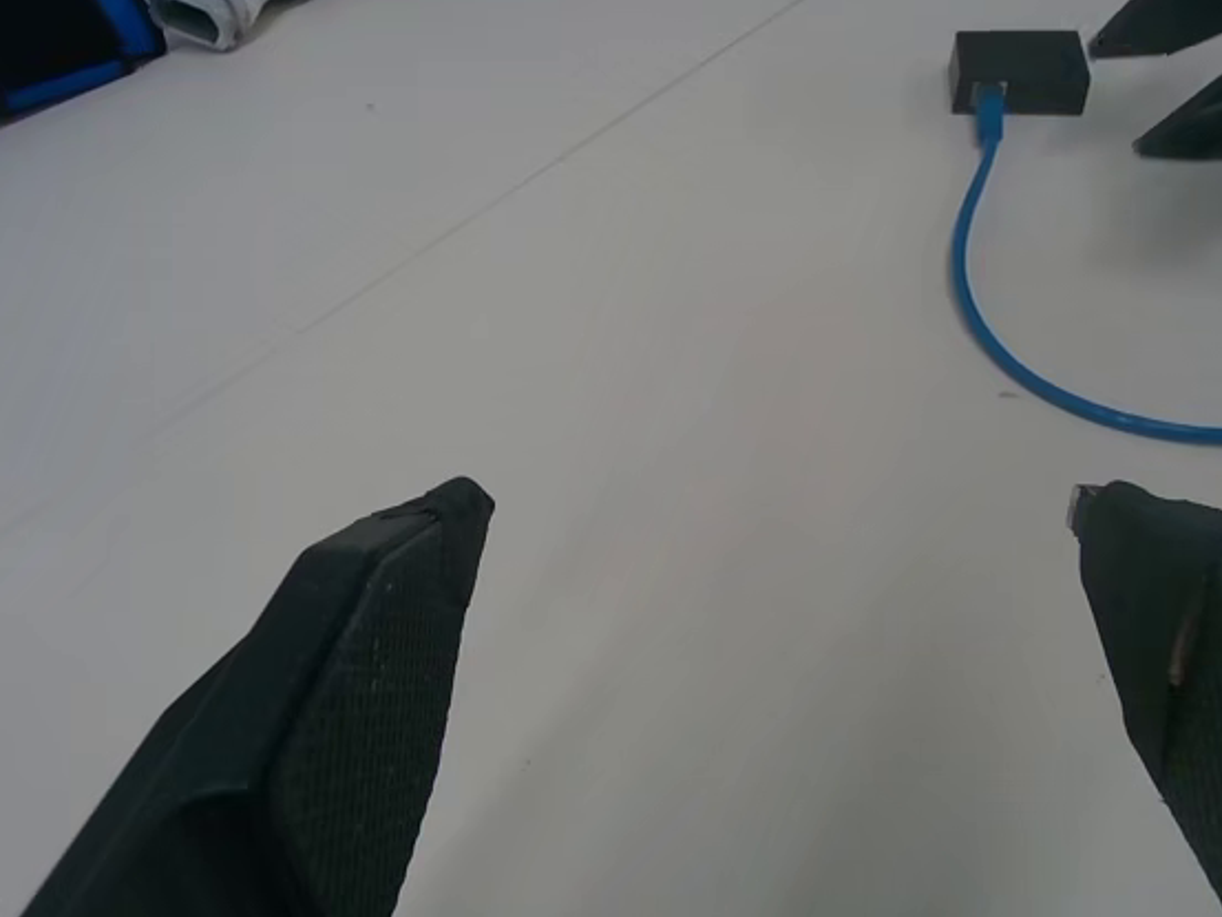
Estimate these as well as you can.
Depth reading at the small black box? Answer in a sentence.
The range from the camera to the small black box is 33.5 cm.

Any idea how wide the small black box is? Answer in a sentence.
For the small black box, the width is 5.2 cm.

